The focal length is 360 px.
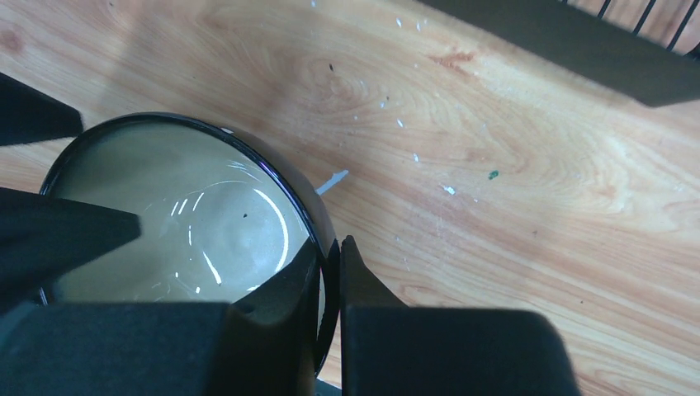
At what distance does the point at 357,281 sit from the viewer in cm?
9.4

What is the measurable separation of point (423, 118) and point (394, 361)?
0.180 metres

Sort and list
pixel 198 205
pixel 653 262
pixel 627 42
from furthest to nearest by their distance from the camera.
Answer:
1. pixel 653 262
2. pixel 198 205
3. pixel 627 42

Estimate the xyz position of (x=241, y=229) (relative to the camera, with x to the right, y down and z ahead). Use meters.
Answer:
(-0.053, 0.017, 0.177)

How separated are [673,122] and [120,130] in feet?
0.863

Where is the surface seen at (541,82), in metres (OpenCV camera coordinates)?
(0.105, -0.061, 0.190)

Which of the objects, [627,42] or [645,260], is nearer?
[627,42]

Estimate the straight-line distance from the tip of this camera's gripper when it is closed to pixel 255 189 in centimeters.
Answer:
4.7

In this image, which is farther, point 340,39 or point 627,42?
point 340,39

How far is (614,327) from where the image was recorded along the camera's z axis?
0.654ft

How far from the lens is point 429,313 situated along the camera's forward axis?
34 millimetres

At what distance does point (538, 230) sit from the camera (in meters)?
0.198

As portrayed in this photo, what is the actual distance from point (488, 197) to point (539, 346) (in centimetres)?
17.8

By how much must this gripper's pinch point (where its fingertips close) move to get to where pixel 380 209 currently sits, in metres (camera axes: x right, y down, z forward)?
(0.025, -0.012, 0.055)

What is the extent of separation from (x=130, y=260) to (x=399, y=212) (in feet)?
0.452

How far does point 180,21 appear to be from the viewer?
0.203m

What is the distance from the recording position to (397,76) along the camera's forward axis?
0.196 metres

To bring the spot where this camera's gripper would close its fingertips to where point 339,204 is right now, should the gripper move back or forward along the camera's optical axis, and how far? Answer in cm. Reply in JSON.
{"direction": "forward", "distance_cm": 5.6}

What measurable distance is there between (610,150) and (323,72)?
6.39 inches

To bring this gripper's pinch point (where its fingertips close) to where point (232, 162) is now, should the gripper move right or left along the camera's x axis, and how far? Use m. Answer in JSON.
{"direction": "left", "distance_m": 0.045}

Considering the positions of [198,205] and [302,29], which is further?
[302,29]

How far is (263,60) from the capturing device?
0.201 meters

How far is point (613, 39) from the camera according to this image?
12.9 centimetres

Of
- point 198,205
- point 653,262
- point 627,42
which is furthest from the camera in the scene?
point 653,262

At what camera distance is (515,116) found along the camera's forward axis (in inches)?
7.59

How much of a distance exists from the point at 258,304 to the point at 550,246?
0.179 meters

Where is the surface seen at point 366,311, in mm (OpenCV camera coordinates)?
(2, 11, 34)
